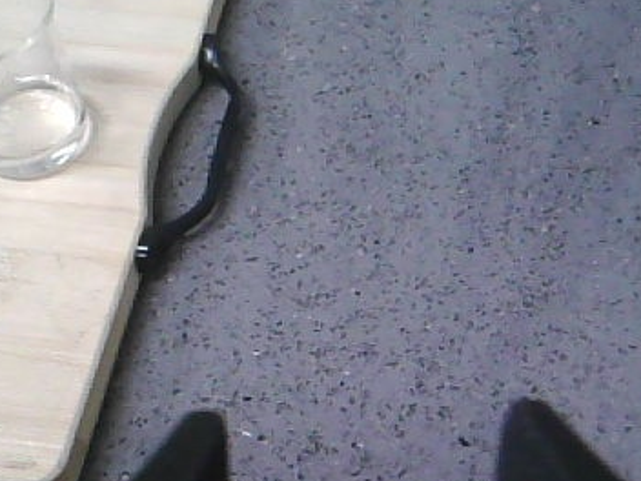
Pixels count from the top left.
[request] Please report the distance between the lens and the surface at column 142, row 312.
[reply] 31.7 centimeters.
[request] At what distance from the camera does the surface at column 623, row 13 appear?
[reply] 39.3 centimeters.
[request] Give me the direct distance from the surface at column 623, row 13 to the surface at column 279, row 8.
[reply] 15.5 centimeters.
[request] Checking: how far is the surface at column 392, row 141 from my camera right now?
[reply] 35.7 centimeters.
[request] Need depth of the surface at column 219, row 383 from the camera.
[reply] 30.0 centimeters.
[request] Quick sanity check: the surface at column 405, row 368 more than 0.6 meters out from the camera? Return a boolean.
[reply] False
